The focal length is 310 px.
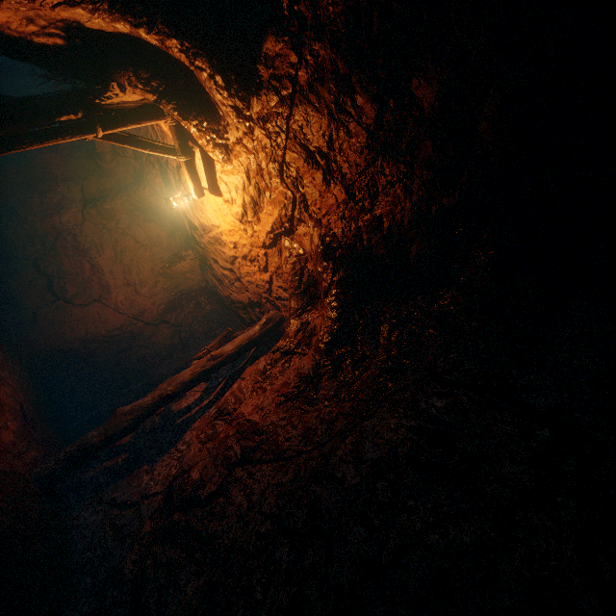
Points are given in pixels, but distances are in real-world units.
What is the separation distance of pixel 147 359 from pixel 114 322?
1.32 meters

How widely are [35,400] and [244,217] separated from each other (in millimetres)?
5681

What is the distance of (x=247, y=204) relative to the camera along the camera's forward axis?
542 cm

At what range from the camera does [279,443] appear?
10.4 feet

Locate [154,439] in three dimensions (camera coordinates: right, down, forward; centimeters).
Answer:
(-272, 233, 545)

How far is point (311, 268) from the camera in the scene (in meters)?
4.83

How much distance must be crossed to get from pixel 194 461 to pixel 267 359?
1.62m

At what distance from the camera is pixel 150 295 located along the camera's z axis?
28.1ft

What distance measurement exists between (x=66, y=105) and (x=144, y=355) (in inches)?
246

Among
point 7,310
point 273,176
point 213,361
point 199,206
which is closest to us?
point 273,176

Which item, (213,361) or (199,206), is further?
(199,206)

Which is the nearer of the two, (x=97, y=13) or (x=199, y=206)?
(x=97, y=13)

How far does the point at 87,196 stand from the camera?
812 cm

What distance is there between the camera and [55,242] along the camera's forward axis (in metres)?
7.85

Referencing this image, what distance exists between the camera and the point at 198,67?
379cm

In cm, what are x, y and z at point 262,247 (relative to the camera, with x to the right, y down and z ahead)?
(-86, -113, 580)

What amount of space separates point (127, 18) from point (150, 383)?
7.30 metres

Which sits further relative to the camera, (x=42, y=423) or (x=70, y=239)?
(x=70, y=239)

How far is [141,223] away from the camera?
8633 mm

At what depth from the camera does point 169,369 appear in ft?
27.6

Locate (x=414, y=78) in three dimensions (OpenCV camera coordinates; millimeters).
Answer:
(877, -1892, 2539)

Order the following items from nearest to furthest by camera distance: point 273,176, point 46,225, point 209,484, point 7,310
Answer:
point 209,484
point 273,176
point 7,310
point 46,225

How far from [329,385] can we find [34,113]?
15.8ft
